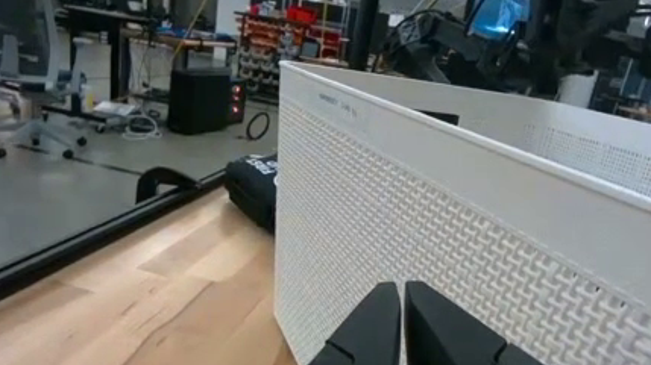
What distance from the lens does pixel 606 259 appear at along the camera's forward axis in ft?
0.38

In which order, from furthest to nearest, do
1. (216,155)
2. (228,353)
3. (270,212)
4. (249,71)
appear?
(249,71) > (216,155) > (270,212) > (228,353)

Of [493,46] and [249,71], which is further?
[249,71]

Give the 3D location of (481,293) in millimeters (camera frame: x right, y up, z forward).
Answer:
(52, -37, 158)

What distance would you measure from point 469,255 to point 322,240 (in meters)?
0.14

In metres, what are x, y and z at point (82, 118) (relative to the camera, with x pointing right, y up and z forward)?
(-2.079, 0.539, 4.393)

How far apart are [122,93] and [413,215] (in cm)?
508.7

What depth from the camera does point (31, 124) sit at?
3.86 m

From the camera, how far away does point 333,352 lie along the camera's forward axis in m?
0.07

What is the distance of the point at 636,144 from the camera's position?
1.310 ft

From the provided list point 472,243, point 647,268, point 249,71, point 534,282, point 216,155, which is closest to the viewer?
point 647,268

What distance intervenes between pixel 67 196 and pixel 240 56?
272.5 cm

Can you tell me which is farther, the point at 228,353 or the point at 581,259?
the point at 228,353

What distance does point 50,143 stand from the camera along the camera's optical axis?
3972 millimetres

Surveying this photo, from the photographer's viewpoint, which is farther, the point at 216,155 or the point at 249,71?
the point at 249,71

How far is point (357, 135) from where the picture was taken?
23.1 cm

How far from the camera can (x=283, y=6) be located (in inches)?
201.96

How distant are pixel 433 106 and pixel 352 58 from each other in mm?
866

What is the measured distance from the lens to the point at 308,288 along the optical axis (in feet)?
1.05

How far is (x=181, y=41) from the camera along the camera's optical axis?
4876 mm

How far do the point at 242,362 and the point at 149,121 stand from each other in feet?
15.10

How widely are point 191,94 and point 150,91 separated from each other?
0.59 metres

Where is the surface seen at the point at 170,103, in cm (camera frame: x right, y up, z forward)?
(-146.7, 74.4, 484.6)
